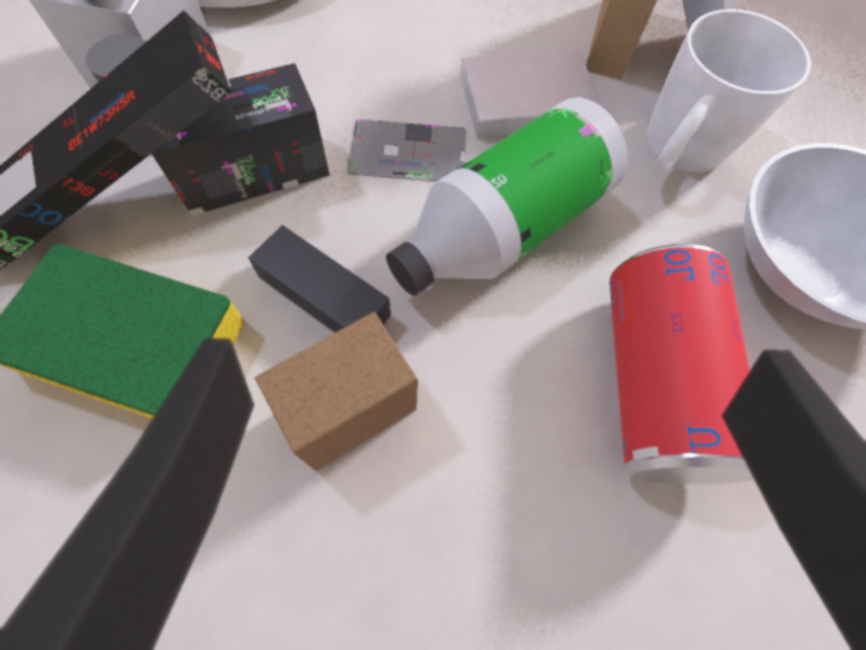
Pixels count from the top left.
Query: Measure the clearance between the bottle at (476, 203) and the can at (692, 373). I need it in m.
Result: 0.043
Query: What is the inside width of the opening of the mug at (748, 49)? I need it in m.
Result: 0.075
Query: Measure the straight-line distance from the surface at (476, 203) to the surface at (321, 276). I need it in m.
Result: 0.103
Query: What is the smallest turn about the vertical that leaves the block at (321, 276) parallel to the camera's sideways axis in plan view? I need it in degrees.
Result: 36
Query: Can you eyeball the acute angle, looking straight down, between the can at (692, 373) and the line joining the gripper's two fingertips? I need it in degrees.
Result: 87
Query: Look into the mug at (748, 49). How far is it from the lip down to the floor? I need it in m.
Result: 0.076
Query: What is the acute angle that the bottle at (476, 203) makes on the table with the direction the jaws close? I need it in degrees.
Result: 41
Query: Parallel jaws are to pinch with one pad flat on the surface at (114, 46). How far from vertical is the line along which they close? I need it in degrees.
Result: 0
